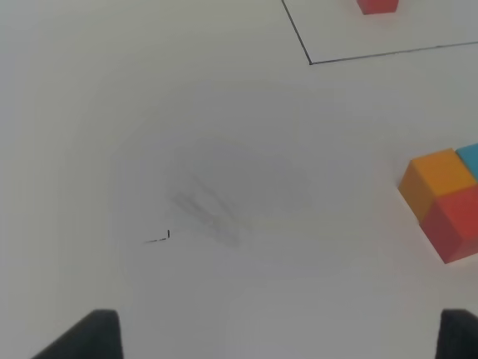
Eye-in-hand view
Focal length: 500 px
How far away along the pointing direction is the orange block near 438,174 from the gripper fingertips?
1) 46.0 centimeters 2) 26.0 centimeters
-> 2
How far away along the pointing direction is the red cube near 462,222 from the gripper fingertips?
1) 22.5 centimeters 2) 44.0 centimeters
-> 1
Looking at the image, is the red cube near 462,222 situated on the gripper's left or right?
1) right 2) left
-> 1
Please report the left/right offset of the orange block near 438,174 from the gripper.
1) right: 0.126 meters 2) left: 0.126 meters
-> 1
